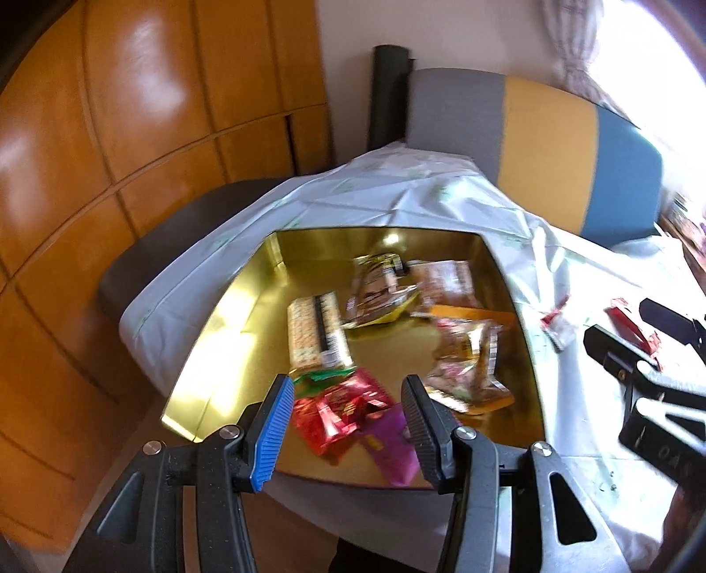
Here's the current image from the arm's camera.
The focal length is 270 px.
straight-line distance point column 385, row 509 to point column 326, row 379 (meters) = 0.12
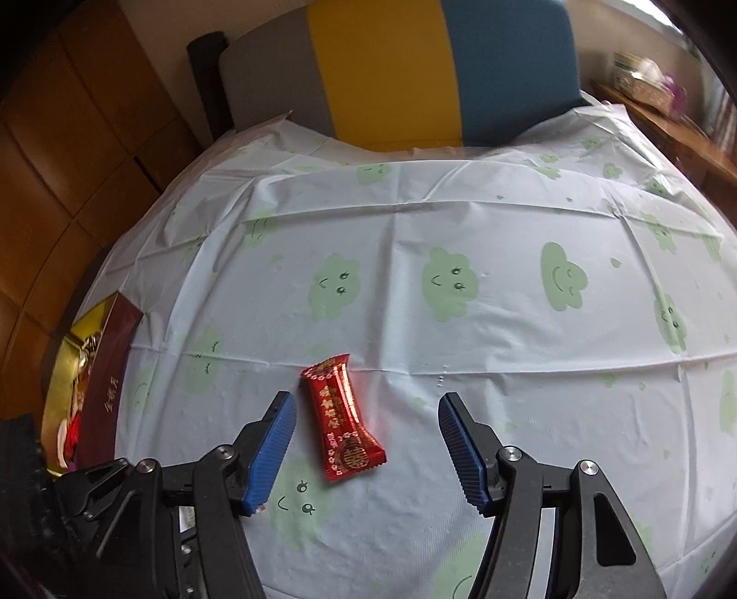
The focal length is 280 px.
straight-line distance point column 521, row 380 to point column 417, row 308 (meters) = 0.09
